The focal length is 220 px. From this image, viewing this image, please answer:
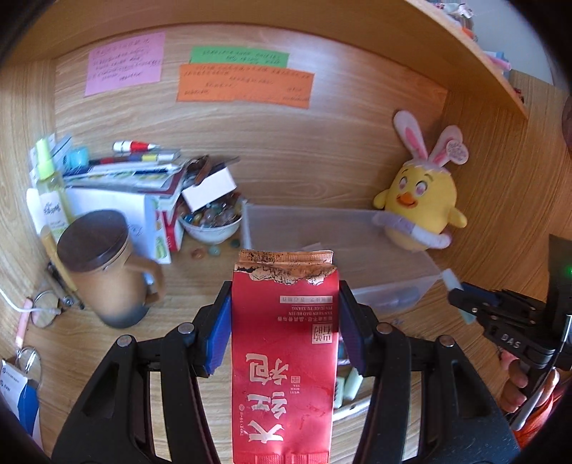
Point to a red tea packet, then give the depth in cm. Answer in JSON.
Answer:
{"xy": [284, 357], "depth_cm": 9.2}

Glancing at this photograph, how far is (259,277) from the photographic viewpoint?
10.5 cm

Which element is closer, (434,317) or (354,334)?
(354,334)

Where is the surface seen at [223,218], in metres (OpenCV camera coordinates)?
(-0.087, -0.017, 0.300)

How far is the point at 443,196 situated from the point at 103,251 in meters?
0.476

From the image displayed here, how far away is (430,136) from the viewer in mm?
386

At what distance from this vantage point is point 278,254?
0.119m

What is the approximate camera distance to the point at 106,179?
0.636 ft

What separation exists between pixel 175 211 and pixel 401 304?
0.351 meters

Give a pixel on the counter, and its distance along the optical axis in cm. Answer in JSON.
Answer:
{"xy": [200, 286], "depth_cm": 27.2}

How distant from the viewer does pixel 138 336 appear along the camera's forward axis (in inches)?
7.51

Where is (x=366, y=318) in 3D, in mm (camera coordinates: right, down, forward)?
(33, 36, 82)

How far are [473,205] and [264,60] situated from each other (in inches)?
17.97

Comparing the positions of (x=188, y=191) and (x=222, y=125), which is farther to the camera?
(x=222, y=125)

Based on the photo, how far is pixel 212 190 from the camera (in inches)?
11.42

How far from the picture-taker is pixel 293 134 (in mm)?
343

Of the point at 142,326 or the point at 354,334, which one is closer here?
the point at 354,334

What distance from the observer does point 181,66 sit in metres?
0.228

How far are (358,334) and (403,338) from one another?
0.059ft
